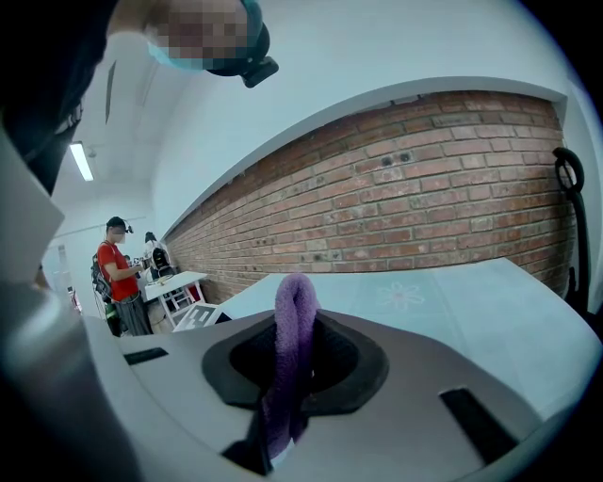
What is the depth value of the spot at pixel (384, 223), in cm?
approximately 50.6 cm
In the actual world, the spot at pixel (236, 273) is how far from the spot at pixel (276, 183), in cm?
approximately 80.9 cm
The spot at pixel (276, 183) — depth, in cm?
approximately 72.2 cm
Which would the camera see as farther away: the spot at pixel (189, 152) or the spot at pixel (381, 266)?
the spot at pixel (189, 152)
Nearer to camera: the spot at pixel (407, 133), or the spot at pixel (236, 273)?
the spot at pixel (407, 133)
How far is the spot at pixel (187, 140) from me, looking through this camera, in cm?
approximately 94.3 cm
